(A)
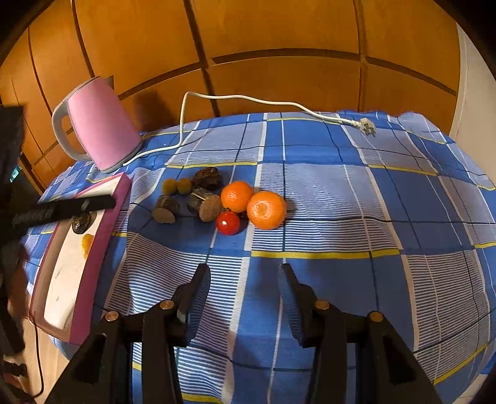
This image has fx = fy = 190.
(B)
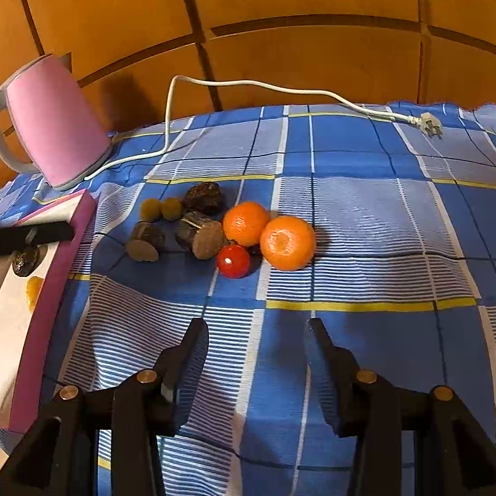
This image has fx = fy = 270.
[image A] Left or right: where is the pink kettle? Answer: left
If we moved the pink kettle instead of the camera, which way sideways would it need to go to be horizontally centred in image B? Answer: right
